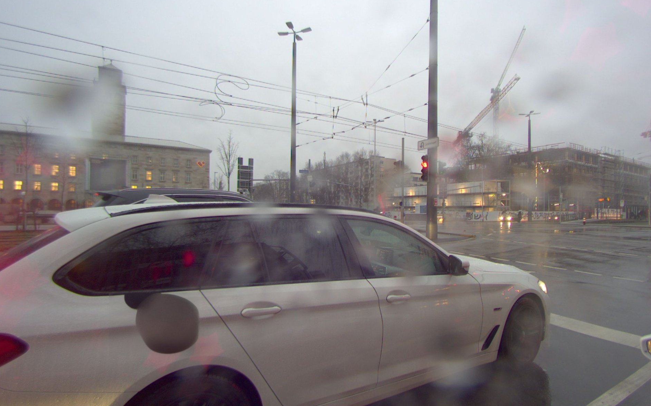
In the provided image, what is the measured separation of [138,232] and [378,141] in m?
14.1

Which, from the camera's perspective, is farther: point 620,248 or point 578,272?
point 620,248

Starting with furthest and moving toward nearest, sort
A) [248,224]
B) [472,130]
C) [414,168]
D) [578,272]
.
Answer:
[414,168] → [472,130] → [578,272] → [248,224]

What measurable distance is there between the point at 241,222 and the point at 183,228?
328 millimetres

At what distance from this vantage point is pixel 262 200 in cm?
239

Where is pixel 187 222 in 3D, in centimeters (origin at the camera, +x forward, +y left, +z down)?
(195, 79, 11)

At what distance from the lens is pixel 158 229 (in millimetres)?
1935

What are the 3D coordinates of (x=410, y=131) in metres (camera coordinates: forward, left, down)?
(14.93, -3.76, -3.03)

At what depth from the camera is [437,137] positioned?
562 inches

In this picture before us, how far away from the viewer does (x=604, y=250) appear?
1112 centimetres

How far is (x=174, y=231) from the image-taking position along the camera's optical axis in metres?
1.93

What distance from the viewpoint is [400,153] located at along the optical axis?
16.2 metres

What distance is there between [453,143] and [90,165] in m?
48.8

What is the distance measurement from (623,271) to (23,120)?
2364 cm

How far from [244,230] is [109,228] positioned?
711mm

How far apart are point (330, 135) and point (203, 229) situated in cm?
1997

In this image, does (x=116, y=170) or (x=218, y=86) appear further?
(x=116, y=170)

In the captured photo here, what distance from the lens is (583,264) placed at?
819 cm

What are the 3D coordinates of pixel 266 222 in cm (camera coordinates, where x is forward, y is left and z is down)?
(221, 38, 12)

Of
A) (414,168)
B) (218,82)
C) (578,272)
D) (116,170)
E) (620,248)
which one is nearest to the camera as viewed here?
(218,82)

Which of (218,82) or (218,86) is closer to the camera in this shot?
(218,86)

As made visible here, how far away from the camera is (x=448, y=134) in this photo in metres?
14.2

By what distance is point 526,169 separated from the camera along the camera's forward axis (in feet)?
152
